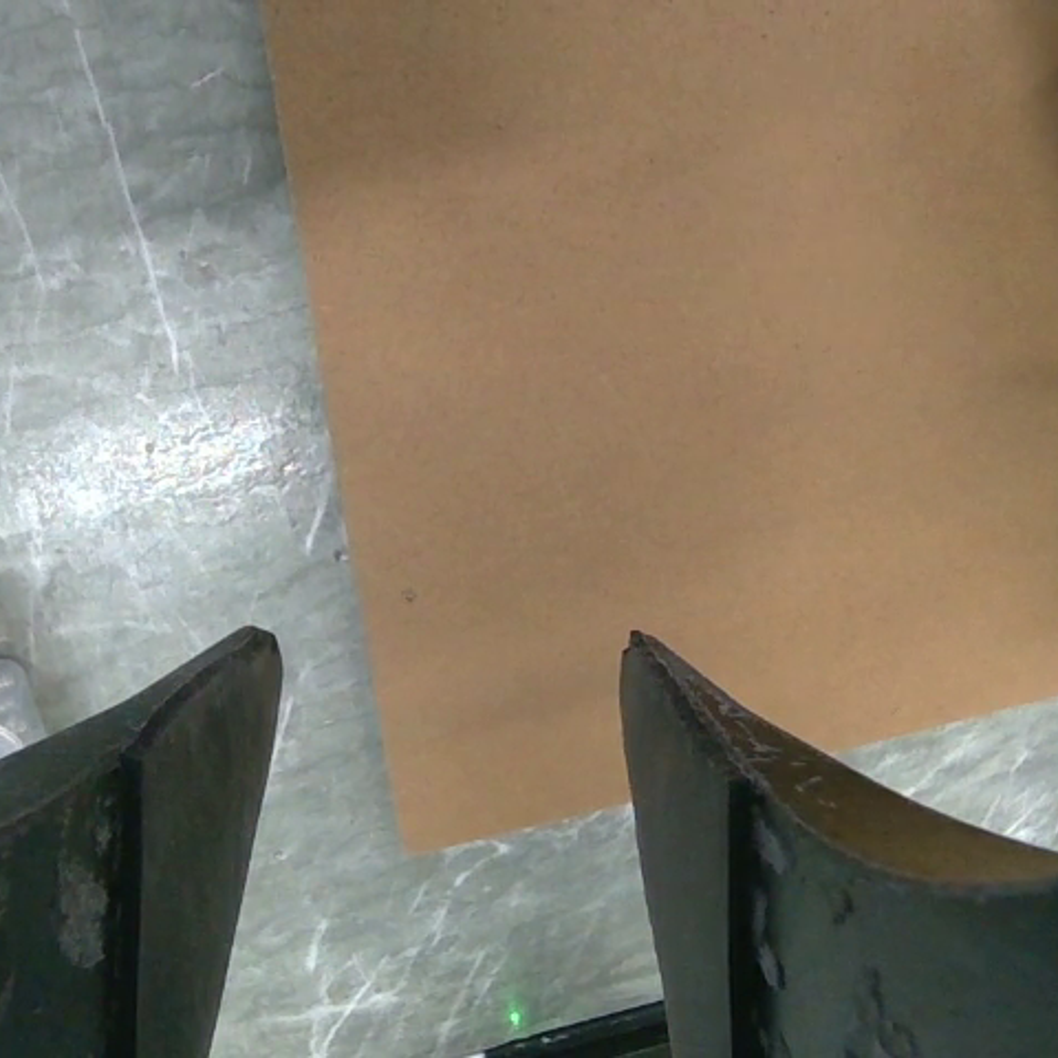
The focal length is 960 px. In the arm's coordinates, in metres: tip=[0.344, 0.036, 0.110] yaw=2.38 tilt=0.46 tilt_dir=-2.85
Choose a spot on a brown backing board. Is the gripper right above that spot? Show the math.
Brown backing board: pixel (763, 395)
Where the gripper would land: (367, 422)
Offset right in the image ≈ 0.107 m
Offset up in the image ≈ 0.000 m
Image right, in the arm's axes = (cos(yaw), sin(yaw)) = (cos(2.38), sin(2.38)) = (-0.724, 0.690)
Image up, in the arm's axes = (-sin(yaw), cos(yaw)) = (-0.690, -0.724)
Move = offset right · image right + offset up · image up = 0.107 · (-0.724, 0.690) + 0.000 · (-0.690, -0.724) = (-0.077, 0.074) m
New position = tip + move = (0.344, 0.036) + (-0.077, 0.074) = (0.267, 0.110) m
Distance to move = √((-0.077)² + 0.074²) = 0.107 m
Lined up (within 0.02 m)? 0.107 ≥ 0.02, so no
